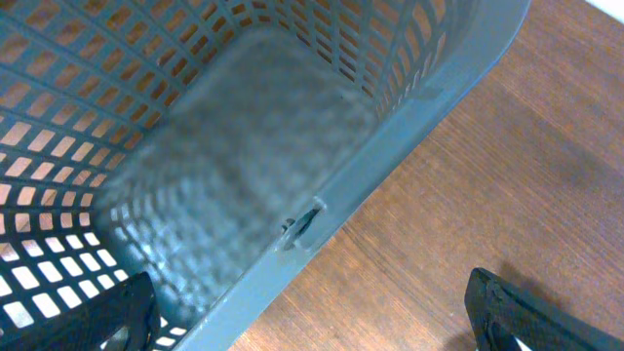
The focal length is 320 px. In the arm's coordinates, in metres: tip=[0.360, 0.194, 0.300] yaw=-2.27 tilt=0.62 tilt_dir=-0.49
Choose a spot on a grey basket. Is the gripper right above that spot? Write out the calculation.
Grey basket: pixel (104, 59)
Where the gripper would land: (349, 240)
Offset right in the image: about -0.217 m
Offset up in the image: about 0.169 m
Image right, in the arm's axes = (cos(yaw), sin(yaw)) = (cos(-2.27), sin(-2.27)) = (-0.644, -0.765)
Image up, in the arm's axes = (-sin(yaw), cos(yaw)) = (0.765, -0.644)
Move = offset right * image right + offset up * image up = -0.217 * (-0.644, -0.765) + 0.169 * (0.765, -0.644) = (0.269, 0.057) m
New position = tip + move = (0.360, 0.194) + (0.269, 0.057) = (0.629, 0.251) m
Length of the move = sqrt(0.269^2 + 0.057^2) = 0.275 m
Lined up (within 0.02 m)? 0.275 >= 0.02, so no
